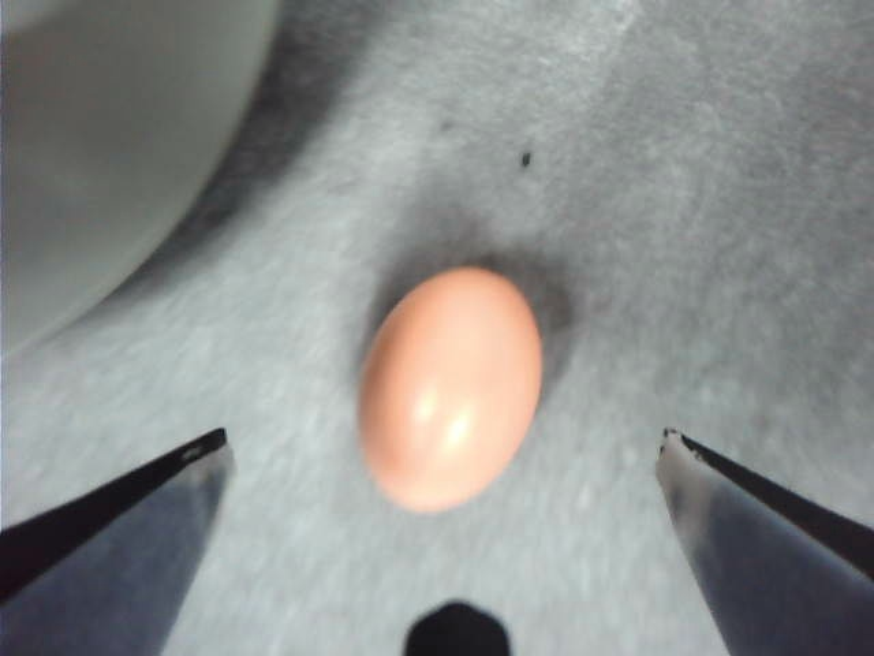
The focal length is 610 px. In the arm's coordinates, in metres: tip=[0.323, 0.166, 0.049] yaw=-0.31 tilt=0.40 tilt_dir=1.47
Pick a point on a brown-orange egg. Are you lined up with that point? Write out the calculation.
Brown-orange egg: at (451, 387)
Where the gripper would land: (449, 440)
Error right in the image ≈ 0.000 m
Error up in the image ≈ 0.012 m
Image right, in the arm's axes = (cos(yaw), sin(yaw)) = (cos(-0.31), sin(-0.31)) = (0.952, -0.305)
Image up, in the arm's axes = (-sin(yaw), cos(yaw)) = (0.305, 0.952)
Move = error right × image right + error up × image up = 0.000 × (0.952, -0.305) + 0.012 × (0.305, 0.952) = (0.004, 0.011) m
Target = tip + move = (0.323, 0.166) + (0.004, 0.011) = (0.327, 0.177) m
Distance to move = √(0.004² + 0.011²) = 0.012 m
Lined up (within 0.02 m)? 0.012 < 0.02, so yes
